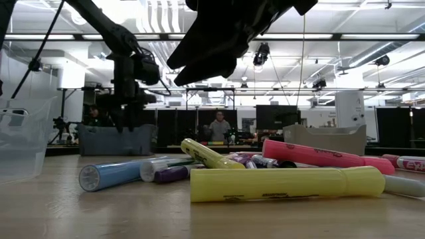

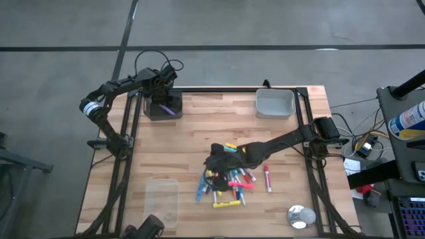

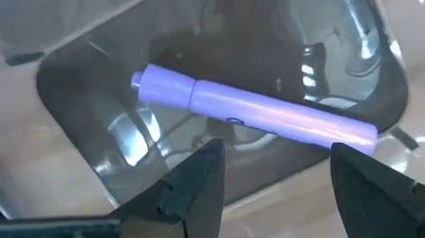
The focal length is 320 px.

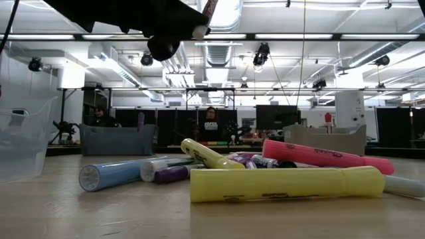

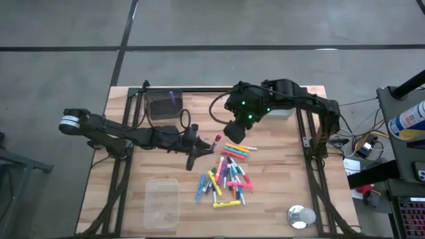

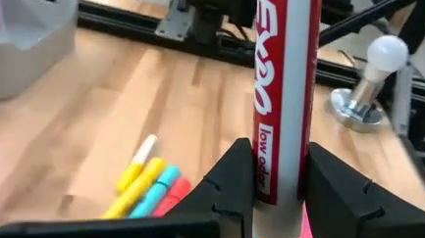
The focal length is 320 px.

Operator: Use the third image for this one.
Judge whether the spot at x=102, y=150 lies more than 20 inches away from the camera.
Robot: no
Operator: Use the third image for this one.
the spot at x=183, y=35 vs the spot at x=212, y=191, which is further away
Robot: the spot at x=183, y=35
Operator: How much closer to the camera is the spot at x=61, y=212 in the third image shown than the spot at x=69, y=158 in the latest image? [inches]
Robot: 6.1 inches
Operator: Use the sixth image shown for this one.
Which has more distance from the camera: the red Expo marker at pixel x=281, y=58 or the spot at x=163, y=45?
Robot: the spot at x=163, y=45
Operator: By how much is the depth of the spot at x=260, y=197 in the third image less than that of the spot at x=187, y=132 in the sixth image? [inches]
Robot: 9.2 inches
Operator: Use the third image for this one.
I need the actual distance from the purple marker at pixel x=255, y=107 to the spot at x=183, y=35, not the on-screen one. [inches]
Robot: 2.0 inches
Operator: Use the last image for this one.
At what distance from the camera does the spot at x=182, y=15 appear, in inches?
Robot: 24.5 inches
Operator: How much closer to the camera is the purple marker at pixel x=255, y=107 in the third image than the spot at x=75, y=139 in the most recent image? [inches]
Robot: 8.8 inches
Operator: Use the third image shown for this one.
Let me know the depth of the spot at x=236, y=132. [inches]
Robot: 7.0 inches
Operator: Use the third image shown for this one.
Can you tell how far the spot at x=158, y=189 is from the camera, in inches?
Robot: 2.9 inches
